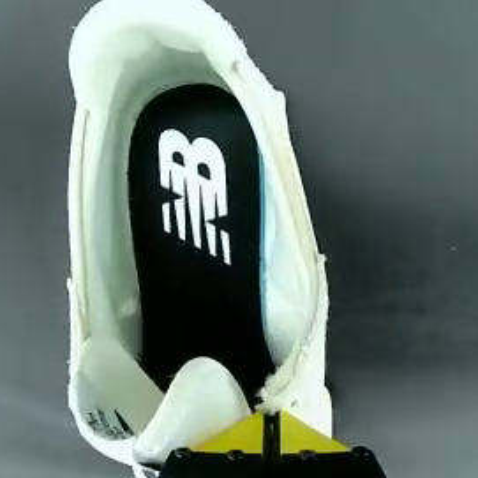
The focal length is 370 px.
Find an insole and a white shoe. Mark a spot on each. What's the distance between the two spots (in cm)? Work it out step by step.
Insole: pixel (194, 152), depth ~ 14.7 cm
White shoe: pixel (198, 261), depth ~ 16.0 cm
Gap in the image plane ~ 4.5 cm
Depth gap = 16.0 - 14.7 = 1.3 cm
Distance = sqrt(gap in the image plane**2 + depth gap**2) = sqrt(4.5**2 + 1.3**2) = 4.7 cm
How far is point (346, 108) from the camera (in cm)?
18.8
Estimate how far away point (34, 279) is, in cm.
19.0
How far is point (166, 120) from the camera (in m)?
0.14
